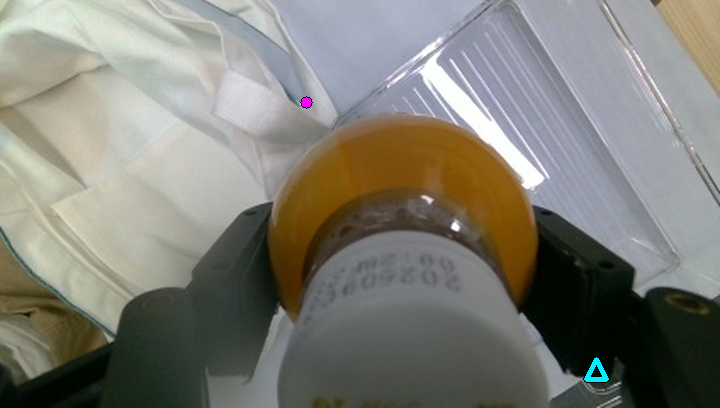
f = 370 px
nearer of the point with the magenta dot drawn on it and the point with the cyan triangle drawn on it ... point with the cyan triangle drawn on it
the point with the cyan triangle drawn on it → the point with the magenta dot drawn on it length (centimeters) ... 23.5
